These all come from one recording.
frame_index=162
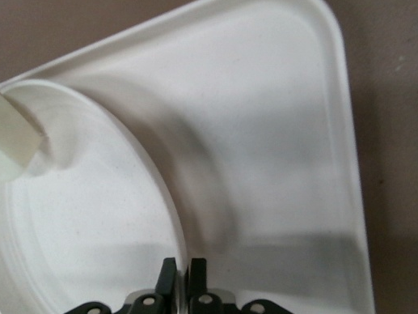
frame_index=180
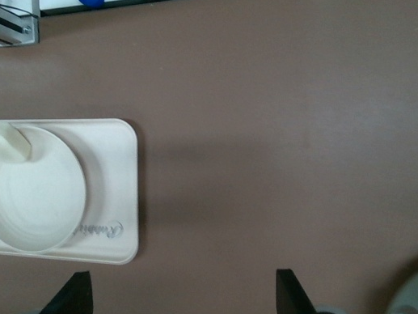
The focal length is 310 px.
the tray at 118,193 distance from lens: 47.7 cm
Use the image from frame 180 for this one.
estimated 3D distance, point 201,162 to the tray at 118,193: 13.9 cm
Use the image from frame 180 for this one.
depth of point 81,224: 49.2 cm
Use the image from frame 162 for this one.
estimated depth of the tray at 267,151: 14.2 cm
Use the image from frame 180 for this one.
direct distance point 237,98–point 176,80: 9.3 cm
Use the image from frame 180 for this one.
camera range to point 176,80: 45.4 cm
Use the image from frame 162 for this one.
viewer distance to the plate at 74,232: 21.4 cm
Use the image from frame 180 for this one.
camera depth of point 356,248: 42.0 cm
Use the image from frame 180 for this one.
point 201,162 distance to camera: 45.3 cm
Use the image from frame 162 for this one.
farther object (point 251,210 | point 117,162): point 117,162
